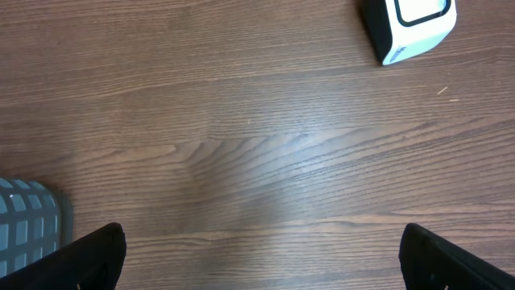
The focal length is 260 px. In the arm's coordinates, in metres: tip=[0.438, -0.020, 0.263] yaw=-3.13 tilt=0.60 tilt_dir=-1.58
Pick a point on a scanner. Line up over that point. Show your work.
Scanner: at (410, 23)
Going straight down, the gripper lands at: (254, 198)
Offset right in the picture: about 0.191 m
Offset up in the picture: about 0.216 m
Picture right, in the arm's axes = (cos(yaw), sin(yaw)) = (cos(-3.13), sin(-3.13)) = (-1.000, -0.012)
Picture up, in the arm's axes = (-sin(yaw), cos(yaw)) = (0.012, -1.000)
Move = offset right * picture right + offset up * picture up = 0.191 * (-1.000, -0.012) + 0.216 * (0.012, -1.000) = (-0.188, -0.218) m
New position = tip + move = (0.438, -0.020) + (-0.188, -0.218) = (0.250, -0.238) m
Length of the move = sqrt((-0.188)^2 + (-0.218)^2) = 0.288 m
Already lined up (within 0.02 m)? 0.288 >= 0.02, so no
